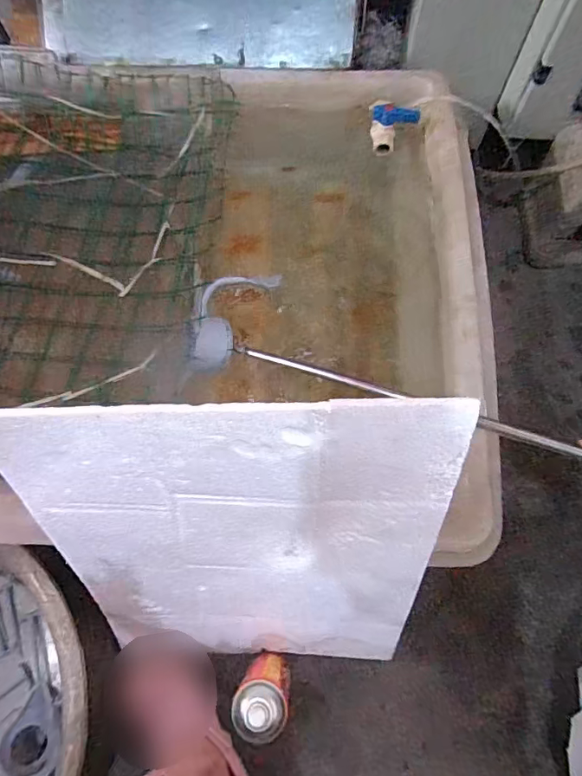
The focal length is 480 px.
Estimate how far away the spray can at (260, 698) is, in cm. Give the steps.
Endpoints: (262, 652), (259, 745)
True span ≈ 12.1 cm
Span in pixels = √((262 − 259)² + (745 − 652)²) = 93 px
Distance from the camera = focal length × true span ÷ span in pixels = 480 × 12.1 ÷ 93 = 62.5 cm
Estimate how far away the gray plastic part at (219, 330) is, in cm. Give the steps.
Endpoints: (260, 276), (198, 367)
True span ≈ 16.6 cm
Span in pixels = √((260 − 198)² + (367 − 276)²) = 110 px
Distance from the camera = focal length × true span ÷ span in pixels = 480 × 16.6 ÷ 110 = 72.4 cm
